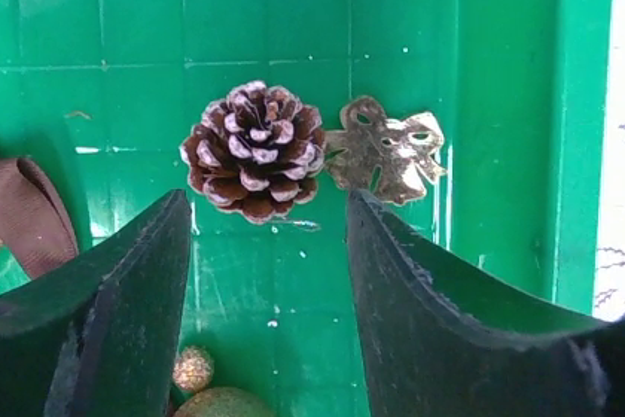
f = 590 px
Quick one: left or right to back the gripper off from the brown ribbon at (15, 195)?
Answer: Right.
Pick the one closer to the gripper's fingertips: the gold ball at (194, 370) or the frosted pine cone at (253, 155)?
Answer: The frosted pine cone.
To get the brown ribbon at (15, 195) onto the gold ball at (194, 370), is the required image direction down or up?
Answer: Down.
